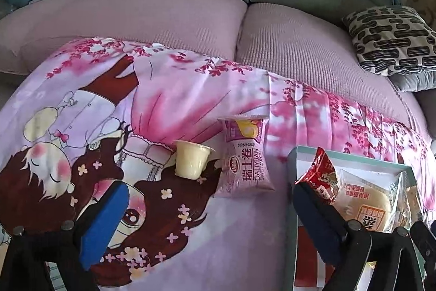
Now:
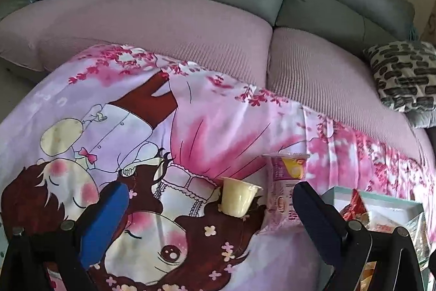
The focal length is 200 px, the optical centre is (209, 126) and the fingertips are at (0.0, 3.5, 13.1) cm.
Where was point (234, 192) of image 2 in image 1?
[186, 154]
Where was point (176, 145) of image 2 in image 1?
[136, 117]
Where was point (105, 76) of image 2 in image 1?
[78, 67]
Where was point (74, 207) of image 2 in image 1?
[51, 182]
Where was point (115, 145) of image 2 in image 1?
[84, 124]
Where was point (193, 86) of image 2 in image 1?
[154, 64]
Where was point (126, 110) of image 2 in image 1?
[93, 93]
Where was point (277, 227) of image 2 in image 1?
[233, 188]
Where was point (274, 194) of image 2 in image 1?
[227, 154]
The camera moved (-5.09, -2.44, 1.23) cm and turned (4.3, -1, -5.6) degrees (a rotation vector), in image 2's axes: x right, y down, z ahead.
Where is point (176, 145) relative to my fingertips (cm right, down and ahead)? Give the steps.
In image 1: (136, 117)
Lens distortion: too large to triangulate
Depth: about 24.0 cm
Right of the camera = (x - centre x) * depth / focal length = (176 - 209) * 24.0 / 200 = -4.0 cm
Down from the camera = (y - centre y) * depth / focal length = (145 - 126) * 24.0 / 200 = 2.3 cm
Offset = (right, down, depth) - fingertips = (-4.0, 2.3, 24.0) - (0.0, 3.5, 13.1) = (-4.0, -1.2, 10.9) cm
Between the fingers? no
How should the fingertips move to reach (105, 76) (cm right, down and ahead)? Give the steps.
In image 1: (78, 67)
Lens distortion: too large to triangulate
Depth: about 29.7 cm
Right of the camera: about -17.5 cm
Down from the camera: about -8.5 cm
Offset = (right, down, depth) - fingertips = (-17.5, -8.5, 29.7) - (0.0, 3.5, 13.1) = (-17.5, -12.0, 16.6) cm
Between the fingers? no
